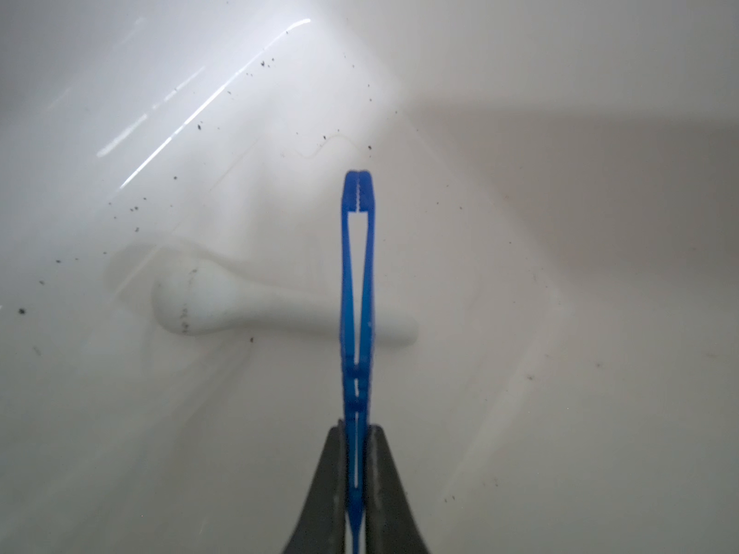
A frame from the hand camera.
In this picture, how far from the camera is the pestle at (229, 307)?
(1) 12.1 centimetres (2) 18.7 centimetres (3) 7.8 centimetres
1
In this picture, how far from the camera is the spot at (102, 337)?
(1) 10.8 centimetres (2) 6.1 centimetres
1
In this picture, how far from the camera is the spot at (431, 205)?
(1) 23.8 centimetres (2) 5.5 centimetres (3) 8.9 centimetres (4) 14.6 centimetres
4
